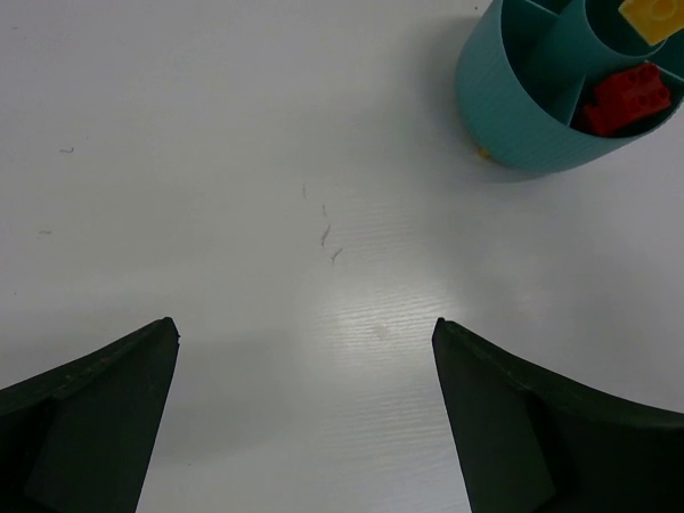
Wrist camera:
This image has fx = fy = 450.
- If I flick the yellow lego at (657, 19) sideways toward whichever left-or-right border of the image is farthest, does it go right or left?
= left
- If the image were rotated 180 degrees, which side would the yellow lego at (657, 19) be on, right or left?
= left
